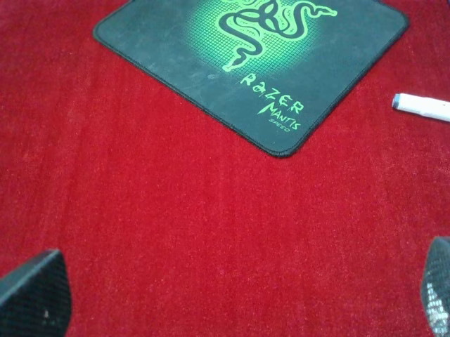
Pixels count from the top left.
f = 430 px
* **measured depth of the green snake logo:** 0.485 meters
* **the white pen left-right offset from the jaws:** 0.193 meters right
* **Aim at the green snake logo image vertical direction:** up
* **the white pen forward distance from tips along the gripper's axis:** 0.301 meters
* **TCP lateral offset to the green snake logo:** 0.019 meters right
